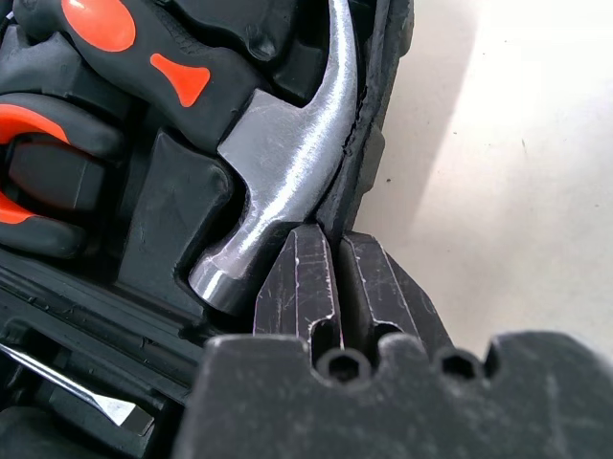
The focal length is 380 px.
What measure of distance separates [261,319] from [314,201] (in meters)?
0.040

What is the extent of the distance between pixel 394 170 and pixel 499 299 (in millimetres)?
54

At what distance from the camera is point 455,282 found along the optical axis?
119 mm

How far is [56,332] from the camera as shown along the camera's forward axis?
101mm

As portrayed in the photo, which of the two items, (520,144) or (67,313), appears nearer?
(67,313)

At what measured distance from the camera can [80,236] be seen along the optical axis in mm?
110

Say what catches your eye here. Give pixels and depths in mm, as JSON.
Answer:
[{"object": "hammer", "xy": [288, 163], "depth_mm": 92}]

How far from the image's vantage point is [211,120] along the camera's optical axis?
0.365 ft

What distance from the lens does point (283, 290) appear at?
0.215 feet

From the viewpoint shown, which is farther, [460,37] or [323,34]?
[460,37]

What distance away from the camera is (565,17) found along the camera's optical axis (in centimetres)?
12.9

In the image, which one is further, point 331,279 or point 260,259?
point 260,259

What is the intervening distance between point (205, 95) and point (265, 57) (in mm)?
24

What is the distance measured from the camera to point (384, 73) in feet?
0.298

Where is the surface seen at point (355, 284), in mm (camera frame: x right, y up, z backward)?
(9, -10, -68)

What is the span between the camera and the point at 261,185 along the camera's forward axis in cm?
9.4

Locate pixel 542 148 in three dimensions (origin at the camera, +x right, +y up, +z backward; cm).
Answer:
(7.7, 2.5, -12.1)

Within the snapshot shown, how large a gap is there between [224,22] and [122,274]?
81mm
